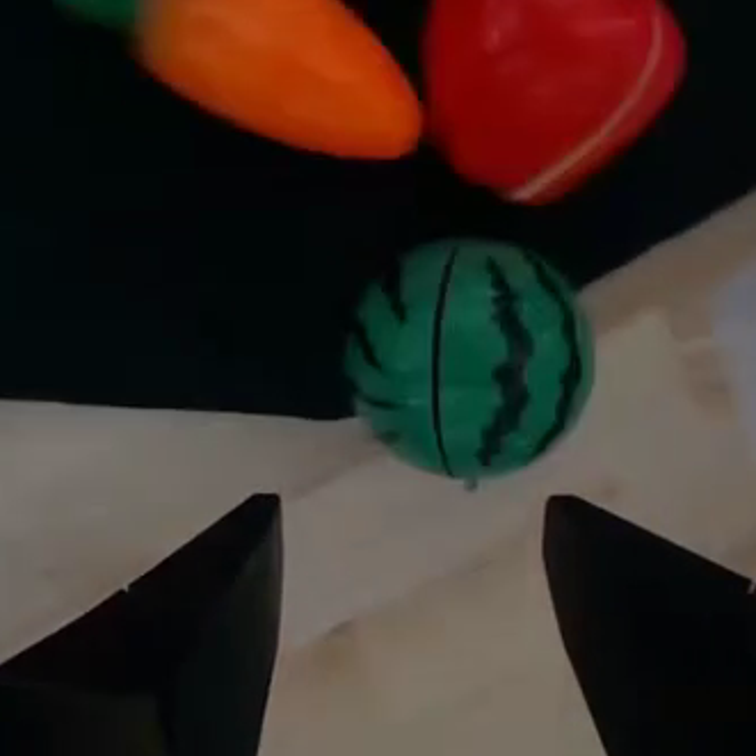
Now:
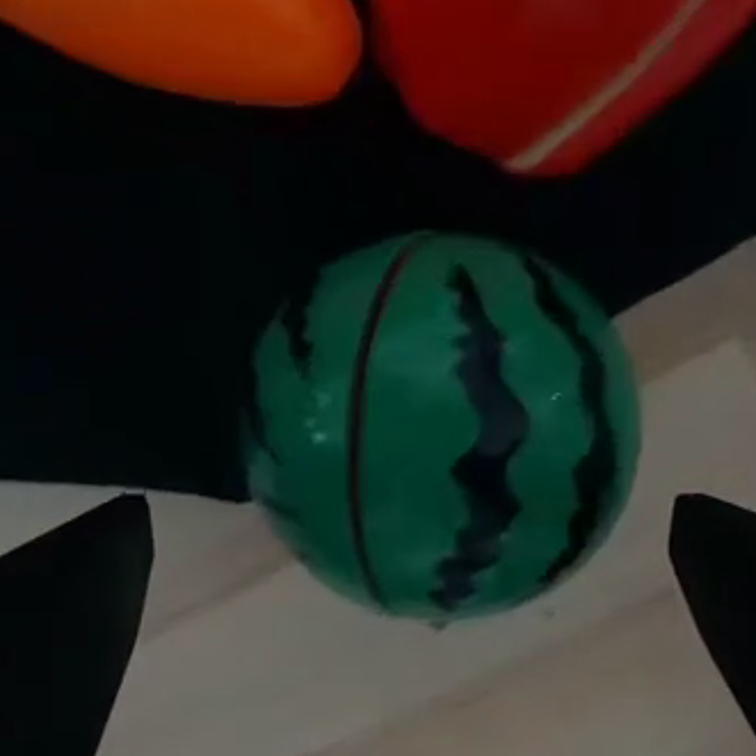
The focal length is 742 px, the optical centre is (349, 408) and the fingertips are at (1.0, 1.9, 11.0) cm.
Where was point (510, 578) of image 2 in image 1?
[523, 441]
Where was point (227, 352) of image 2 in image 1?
[326, 319]
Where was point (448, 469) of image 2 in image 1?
[489, 373]
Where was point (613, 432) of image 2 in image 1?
[579, 356]
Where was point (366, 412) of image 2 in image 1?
[443, 345]
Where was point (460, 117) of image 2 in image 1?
[482, 168]
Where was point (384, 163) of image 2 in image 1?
[429, 191]
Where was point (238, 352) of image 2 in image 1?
[336, 317]
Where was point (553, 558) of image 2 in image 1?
[548, 428]
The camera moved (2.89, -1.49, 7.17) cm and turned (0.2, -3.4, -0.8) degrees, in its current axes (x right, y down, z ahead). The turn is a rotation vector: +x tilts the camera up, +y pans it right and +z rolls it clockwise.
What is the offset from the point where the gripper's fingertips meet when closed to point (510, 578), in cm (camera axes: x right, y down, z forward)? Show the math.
In image 1: (523, 441)
Lens distortion: small
With the camera's turn undone = (523, 441) rotated by (-0.2, 3.4, 0.8) degrees = (570, 447)
Disparity in y = 447 - 578 = -131 px
Pixels from centre = 447 - 408 = 39 px
Depth = (focal length * move down - pixels from centre * move ahead) / disparity = (742 * (-1.49) - 39 * 7.17) / (-131) = (-1105.58 - 279.63) / (-131) = -1385.21 / (-131) = 10.6 cm
Right of the camera = (x - centre x) * depth / focal length = (510 - 349) * 10.6 / 742 = 2.3 cm
Down from the camera = (y - centre y) * depth / focal length = (578 - 408) * 10.6 / 742 = 2.4 cm
Offset = (right, down, depth) - fingertips = (2.3, 2.4, 10.6) - (1.0, 1.9, 11.0) = (1.3, 0.5, -0.4) cm
Is that point where the fingertips would close? yes
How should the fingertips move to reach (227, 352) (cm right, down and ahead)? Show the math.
In image 1: (326, 319)
Lens distortion: small
With the camera's turn undone = (326, 319) rotated by (-0.2, 3.4, 0.8) degrees = (371, 322)
Disparity in x = 371 - 227 = 144 px
Pixels from centre = 371 - 349 = 22 px
Depth = (focal length * move right - pixels from centre * move ahead) / disparity = (742 * 2.89 - 22 * 7.17) / 144 = (2144.38 - 157.74) / 144 = 1986.64 / 144 = 13.8 cm
Right of the camera = (x - centre x) * depth / focal length = (227 - 349) * 13.8 / 742 = -2.3 cm
Down from the camera = (y - centre y) * depth / focal length = (352 - 408) * 13.8 / 742 = -1.0 cm
Offset = (right, down, depth) - fingertips = (-2.3, -1.0, 13.8) - (1.0, 1.9, 11.0) = (-3.3, -2.9, 2.8) cm
Is that point where the fingertips would close? no
